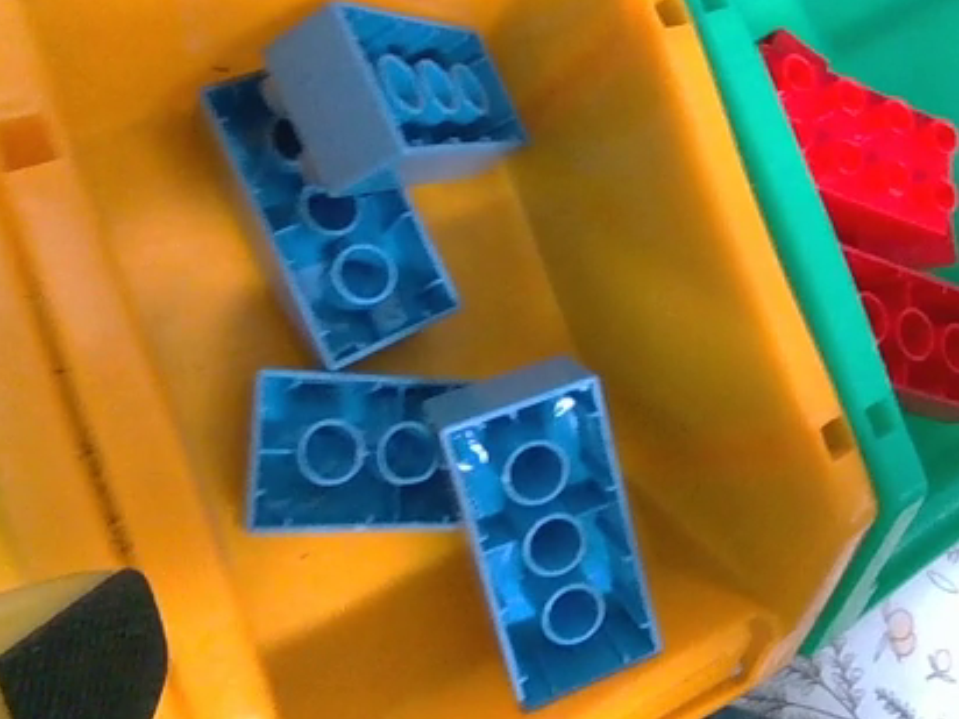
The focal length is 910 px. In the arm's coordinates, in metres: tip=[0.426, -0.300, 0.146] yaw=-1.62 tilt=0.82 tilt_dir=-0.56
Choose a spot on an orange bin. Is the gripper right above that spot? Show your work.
Orange bin: at (343, 682)
Spot straight below the gripper: (340, 555)
Offset right in the picture ≈ 0.002 m
Offset up in the picture ≈ -0.027 m
Picture right, in the arm's axes = (cos(yaw), sin(yaw)) = (cos(-1.62), sin(-1.62)) = (-0.049, -0.999)
Picture up, in the arm's axes = (-sin(yaw), cos(yaw)) = (0.999, -0.049)
Move = offset right × picture right + offset up × picture up = 0.002 × (-0.049, -0.999) + (-0.027) × (0.999, -0.049) = (-0.027, -0.001) m
New position = tip + move = (0.426, -0.300) + (-0.027, -0.001) = (0.399, -0.301) m
Distance to move = √((-0.027)² + (-0.001)²) = 0.027 m
Lined up (within 0.02 m)? 0.027 ≥ 0.02, so no
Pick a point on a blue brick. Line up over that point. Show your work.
Blue brick: at (347, 457)
Spot straight below the gripper: (340, 555)
Offset right in the picture ≈ -0.003 m
Offset up in the picture ≈ 0.020 m
Picture right, in the arm's axes = (cos(yaw), sin(yaw)) = (cos(-1.62), sin(-1.62)) = (-0.049, -0.999)
Picture up, in the arm's axes = (-sin(yaw), cos(yaw)) = (0.999, -0.049)
Move = offset right × picture right + offset up × picture up = -0.003 × (-0.049, -0.999) + 0.020 × (0.999, -0.049) = (0.020, 0.002) m
New position = tip + move = (0.426, -0.300) + (0.020, 0.002) = (0.446, -0.298) m
Distance to move = √(0.020² + 0.002²) = 0.02010 m
Lined up before moving (within 0.02 m)? 0.02010 ≥ 0.02, so no
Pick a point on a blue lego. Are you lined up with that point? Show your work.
Blue lego: at (529, 450)
Spot straight below the gripper: (340, 555)
Offset right in the picture ≈ 0.025 m
Offset up in the picture ≈ 0.020 m
Picture right, in the arm's axes = (cos(yaw), sin(yaw)) = (cos(-1.62), sin(-1.62)) = (-0.049, -0.999)
Picture up, in the arm's axes = (-sin(yaw), cos(yaw)) = (0.999, -0.049)
Move = offset right × picture right + offset up × picture up = 0.025 × (-0.049, -0.999) + 0.020 × (0.999, -0.049) = (0.019, -0.026) m
New position = tip + move = (0.426, -0.300) + (0.019, -0.026) = (0.445, -0.326) m
Distance to move = √(0.019² + (-0.026)²) = 0.032 m
Lined up (within 0.02 m)? 0.032 ≥ 0.02, so no
